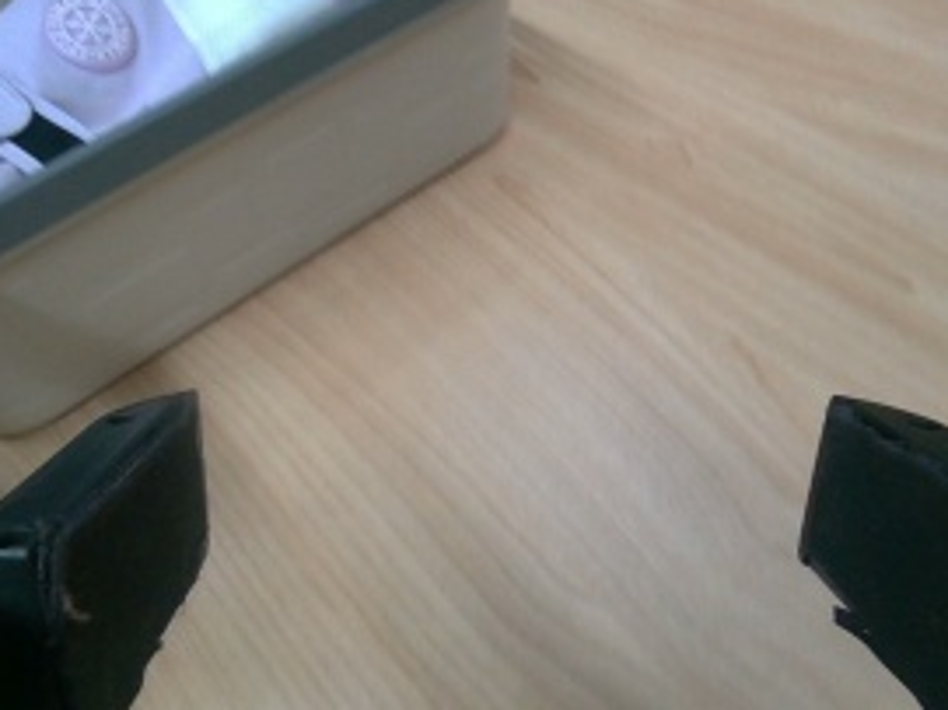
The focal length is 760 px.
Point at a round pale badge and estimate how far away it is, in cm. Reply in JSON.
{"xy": [89, 26], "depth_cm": 26.8}
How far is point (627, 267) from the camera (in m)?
0.271
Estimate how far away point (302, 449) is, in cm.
24.8
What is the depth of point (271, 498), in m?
0.240
